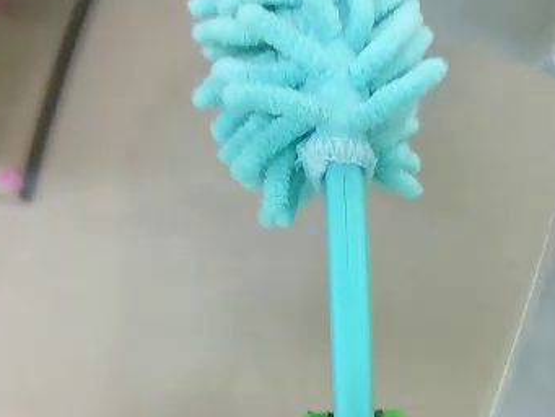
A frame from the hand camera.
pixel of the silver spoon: Silver spoon not visible
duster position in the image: (316, 17)
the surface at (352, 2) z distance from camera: 5.5 in
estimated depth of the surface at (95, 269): 17.1 in
